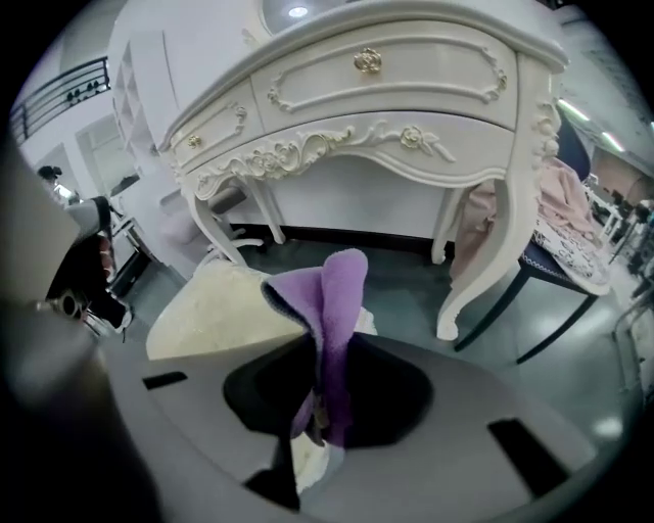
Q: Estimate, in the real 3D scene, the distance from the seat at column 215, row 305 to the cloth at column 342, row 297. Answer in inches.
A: roughly 8.2 inches
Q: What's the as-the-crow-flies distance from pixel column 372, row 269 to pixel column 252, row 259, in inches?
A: roughly 30.4 inches
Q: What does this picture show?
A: A gripper holds a folded cloth in front of an ornate dressing table with carved details, with a chair draped in fabric to the right.
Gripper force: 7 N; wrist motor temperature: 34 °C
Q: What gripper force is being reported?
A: The reported gripper force is 7 N.
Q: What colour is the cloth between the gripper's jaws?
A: Purple
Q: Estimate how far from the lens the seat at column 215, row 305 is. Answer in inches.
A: roughly 7.5 inches
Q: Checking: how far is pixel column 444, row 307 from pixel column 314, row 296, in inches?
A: roughly 19.2 inches
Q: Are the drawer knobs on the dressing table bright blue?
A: No, the drawer knobs are gold-coloured.
